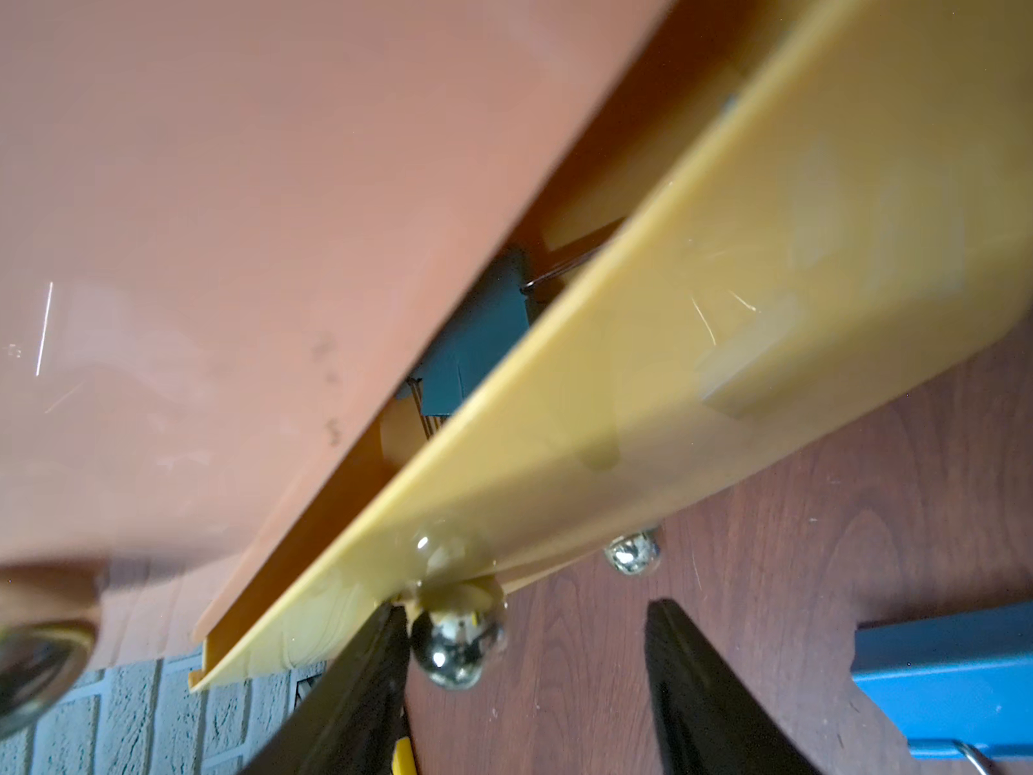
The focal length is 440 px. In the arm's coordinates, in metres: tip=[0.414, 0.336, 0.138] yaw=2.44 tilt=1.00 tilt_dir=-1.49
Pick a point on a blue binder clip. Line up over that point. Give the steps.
Blue binder clip: at (986, 682)
Going straight down, the gripper lands at: (533, 629)
Offset right in the picture ≈ 0.063 m
Offset up in the picture ≈ -0.019 m
Picture right, in the arm's axes = (cos(yaw), sin(yaw)) = (cos(2.44), sin(2.44)) = (-0.764, 0.645)
Picture up, in the arm's axes = (-sin(yaw), cos(yaw)) = (-0.645, -0.764)
Move = offset right × picture right + offset up × picture up = 0.063 × (-0.764, 0.645) + (-0.019) × (-0.645, -0.764) = (-0.036, 0.055) m
New position = tip + move = (0.414, 0.336) + (-0.036, 0.055) = (0.378, 0.391) m
Distance to move = √((-0.036)² + 0.055²) = 0.066 m
Already lined up (within 0.02 m)? 0.066 ≥ 0.02, so no
